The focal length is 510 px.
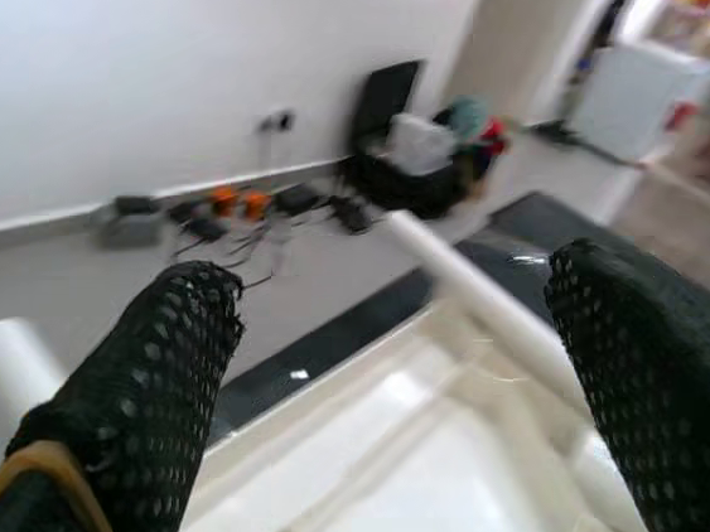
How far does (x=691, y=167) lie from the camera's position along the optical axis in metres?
0.924

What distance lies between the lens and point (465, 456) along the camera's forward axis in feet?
0.977

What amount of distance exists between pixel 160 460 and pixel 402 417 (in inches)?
10.04

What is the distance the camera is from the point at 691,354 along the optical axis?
0.066 metres

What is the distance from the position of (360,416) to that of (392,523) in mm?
59

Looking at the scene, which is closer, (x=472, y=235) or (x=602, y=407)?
(x=602, y=407)

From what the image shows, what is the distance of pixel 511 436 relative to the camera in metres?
0.302

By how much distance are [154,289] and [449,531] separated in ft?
0.796

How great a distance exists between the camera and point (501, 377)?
313mm

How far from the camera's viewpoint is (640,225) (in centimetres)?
96.8

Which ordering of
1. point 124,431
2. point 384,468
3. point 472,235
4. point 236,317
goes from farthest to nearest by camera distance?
1. point 472,235
2. point 384,468
3. point 236,317
4. point 124,431

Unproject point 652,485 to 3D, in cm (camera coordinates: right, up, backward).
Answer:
(4.0, -3.0, -6.9)

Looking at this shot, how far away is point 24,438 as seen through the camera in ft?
0.195

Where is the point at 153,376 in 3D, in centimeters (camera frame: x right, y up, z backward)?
(-2.7, -1.5, -6.8)

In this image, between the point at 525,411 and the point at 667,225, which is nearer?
the point at 525,411

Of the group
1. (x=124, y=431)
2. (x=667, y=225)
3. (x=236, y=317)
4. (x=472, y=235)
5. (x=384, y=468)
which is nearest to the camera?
(x=124, y=431)

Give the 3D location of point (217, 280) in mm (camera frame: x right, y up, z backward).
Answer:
(-24, -3, -91)

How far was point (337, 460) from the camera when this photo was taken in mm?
270

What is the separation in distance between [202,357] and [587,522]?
0.841 ft

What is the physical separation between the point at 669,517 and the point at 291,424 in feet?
0.730

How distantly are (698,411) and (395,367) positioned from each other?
271mm

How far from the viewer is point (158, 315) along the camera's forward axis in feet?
0.246
